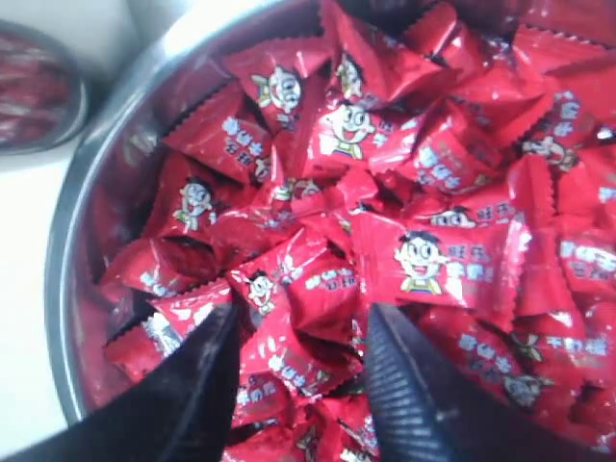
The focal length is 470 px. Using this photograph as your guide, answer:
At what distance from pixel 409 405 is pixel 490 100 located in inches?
2.93

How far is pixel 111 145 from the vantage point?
133mm

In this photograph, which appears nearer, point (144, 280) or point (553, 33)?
point (553, 33)

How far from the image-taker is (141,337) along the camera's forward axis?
0.171 m

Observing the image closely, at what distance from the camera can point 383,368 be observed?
0.101 meters

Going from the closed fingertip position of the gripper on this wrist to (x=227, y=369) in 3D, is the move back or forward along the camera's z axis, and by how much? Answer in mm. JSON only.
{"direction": "back", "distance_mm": 18}

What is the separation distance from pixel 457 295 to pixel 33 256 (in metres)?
0.174

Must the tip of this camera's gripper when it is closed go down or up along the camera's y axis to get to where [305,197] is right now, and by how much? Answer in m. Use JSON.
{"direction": "up", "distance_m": 0.036}

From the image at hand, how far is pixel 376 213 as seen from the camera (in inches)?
5.04

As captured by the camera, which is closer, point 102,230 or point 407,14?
point 407,14

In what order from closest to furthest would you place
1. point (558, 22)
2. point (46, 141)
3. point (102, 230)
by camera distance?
1. point (558, 22)
2. point (46, 141)
3. point (102, 230)

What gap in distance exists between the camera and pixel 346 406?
15.8cm

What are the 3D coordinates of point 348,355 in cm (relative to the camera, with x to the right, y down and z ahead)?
(1.4, 4.9, 16.1)

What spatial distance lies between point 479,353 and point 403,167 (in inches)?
2.06

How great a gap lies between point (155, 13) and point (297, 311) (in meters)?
0.107

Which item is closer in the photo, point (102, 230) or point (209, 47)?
point (209, 47)

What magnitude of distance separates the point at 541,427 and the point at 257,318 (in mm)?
104

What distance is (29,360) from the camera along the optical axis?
218mm

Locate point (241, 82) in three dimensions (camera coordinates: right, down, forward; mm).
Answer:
(-18, -36, 132)

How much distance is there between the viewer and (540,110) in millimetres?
113

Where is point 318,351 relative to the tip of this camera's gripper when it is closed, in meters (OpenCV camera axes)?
(0.004, 0.014, 0.034)

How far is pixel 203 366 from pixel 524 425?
0.172ft

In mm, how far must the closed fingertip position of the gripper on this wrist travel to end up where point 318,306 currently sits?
25

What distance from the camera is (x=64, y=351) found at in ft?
0.512

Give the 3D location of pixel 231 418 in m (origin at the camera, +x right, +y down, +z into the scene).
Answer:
(-0.017, 0.047, 0.109)

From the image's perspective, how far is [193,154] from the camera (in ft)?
0.480

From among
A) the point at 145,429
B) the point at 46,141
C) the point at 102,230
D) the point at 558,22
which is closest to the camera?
the point at 145,429
